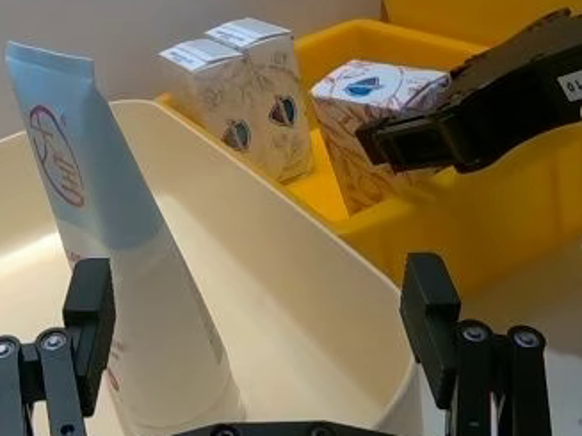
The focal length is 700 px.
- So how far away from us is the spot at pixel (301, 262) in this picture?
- Seen from the camera, the spot at pixel (301, 262) lies at a depth of 0.306 meters.
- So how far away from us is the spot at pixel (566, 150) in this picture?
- Seen from the camera, the spot at pixel (566, 150) lies at a depth of 0.332 meters.
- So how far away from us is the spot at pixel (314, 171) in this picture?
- Seen from the camera, the spot at pixel (314, 171) lies at a depth of 0.478 meters.
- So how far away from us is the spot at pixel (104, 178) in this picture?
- Seen from the camera, the spot at pixel (104, 178) lies at a depth of 0.217 meters.
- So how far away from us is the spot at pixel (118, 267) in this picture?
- Seen from the camera, the spot at pixel (118, 267) lies at a depth of 0.233 meters.
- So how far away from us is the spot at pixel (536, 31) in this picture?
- Seen from the camera, the spot at pixel (536, 31) lies at a depth of 0.265 meters.
